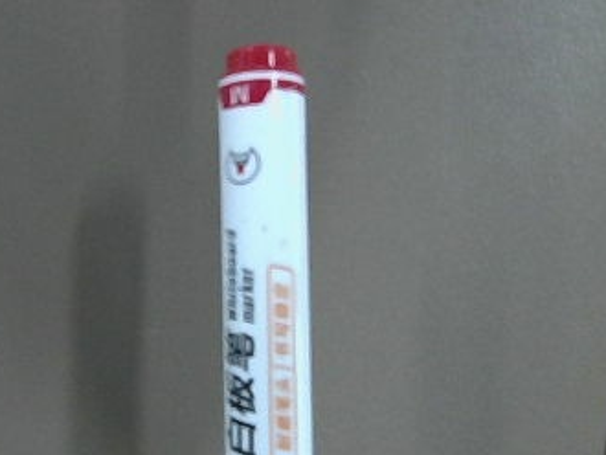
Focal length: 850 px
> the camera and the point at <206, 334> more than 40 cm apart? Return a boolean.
false
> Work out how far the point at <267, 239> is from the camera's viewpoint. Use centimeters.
That's 13.4 cm.
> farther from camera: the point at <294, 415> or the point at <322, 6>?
I'd go with the point at <322, 6>.
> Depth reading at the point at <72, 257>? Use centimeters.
About 20.7 cm from the camera.
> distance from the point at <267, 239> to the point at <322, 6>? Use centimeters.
Approximately 10.4 cm.
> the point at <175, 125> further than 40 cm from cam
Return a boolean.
false
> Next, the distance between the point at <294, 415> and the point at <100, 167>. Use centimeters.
Estimated: 10.0 cm.
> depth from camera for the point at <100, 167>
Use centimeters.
20.9 cm, roughly.
